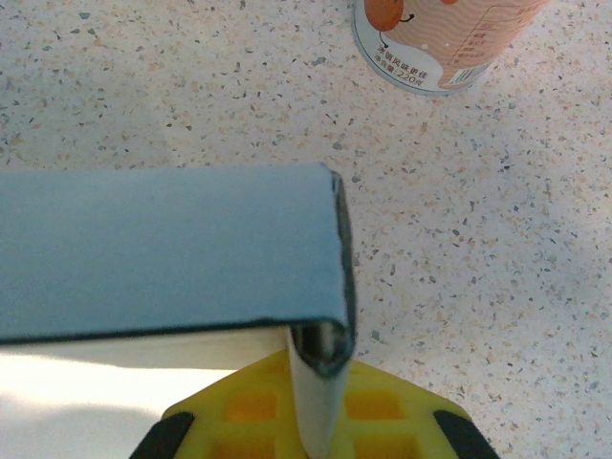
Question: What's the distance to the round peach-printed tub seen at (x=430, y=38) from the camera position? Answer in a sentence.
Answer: The camera is separated from the round peach-printed tub seen at (x=430, y=38) by 14.8cm.

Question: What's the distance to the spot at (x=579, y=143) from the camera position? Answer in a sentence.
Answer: The camera is separated from the spot at (x=579, y=143) by 18.5cm.

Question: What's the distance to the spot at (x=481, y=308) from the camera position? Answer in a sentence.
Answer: The camera is separated from the spot at (x=481, y=308) by 16.1cm.

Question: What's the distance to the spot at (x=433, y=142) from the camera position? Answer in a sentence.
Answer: The camera is separated from the spot at (x=433, y=142) by 17.6cm.

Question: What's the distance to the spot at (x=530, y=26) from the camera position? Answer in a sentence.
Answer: The camera is separated from the spot at (x=530, y=26) by 19.8cm.

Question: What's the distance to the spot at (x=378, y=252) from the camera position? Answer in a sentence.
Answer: The camera is separated from the spot at (x=378, y=252) by 16.1cm.

